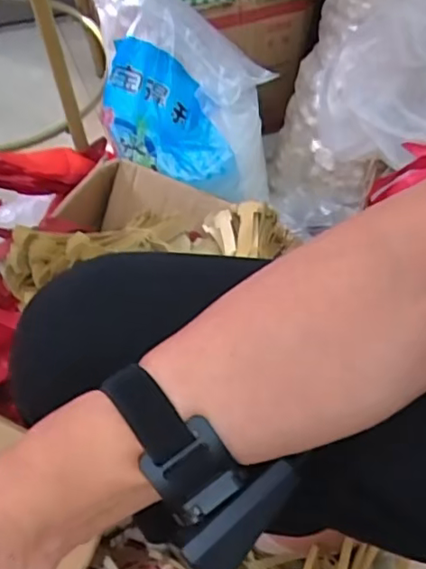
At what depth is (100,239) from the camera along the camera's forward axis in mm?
701

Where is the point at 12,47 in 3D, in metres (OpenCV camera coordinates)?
(-0.413, -0.487, 1.227)

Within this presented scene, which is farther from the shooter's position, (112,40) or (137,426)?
(112,40)

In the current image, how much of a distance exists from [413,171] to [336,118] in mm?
120

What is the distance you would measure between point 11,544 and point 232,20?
842 mm

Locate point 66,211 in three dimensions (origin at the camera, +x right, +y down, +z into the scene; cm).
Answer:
(-20.4, -10.1, 82.8)

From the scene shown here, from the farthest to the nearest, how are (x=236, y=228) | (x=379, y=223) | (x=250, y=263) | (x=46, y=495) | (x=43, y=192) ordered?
(x=43, y=192) > (x=236, y=228) > (x=250, y=263) > (x=379, y=223) > (x=46, y=495)

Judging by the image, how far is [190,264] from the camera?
39.9cm

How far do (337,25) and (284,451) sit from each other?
0.730m

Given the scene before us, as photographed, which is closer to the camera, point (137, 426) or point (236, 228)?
point (137, 426)

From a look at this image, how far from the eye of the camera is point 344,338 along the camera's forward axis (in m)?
0.283

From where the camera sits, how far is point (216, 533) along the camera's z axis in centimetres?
28.4

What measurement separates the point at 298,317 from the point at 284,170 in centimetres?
68.7

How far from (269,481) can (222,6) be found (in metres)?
0.770

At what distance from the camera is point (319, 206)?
86.7 cm

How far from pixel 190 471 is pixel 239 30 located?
2.674 ft

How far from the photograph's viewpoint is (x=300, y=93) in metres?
0.917

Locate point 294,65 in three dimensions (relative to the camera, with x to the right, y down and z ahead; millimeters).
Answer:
(137, -366, 994)

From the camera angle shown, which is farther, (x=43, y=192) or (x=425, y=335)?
(x=43, y=192)

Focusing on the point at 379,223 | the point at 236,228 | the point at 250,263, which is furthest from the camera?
the point at 236,228

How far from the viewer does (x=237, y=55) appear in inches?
35.04

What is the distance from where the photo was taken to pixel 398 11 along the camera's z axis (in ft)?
2.230

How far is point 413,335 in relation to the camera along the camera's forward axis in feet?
0.962
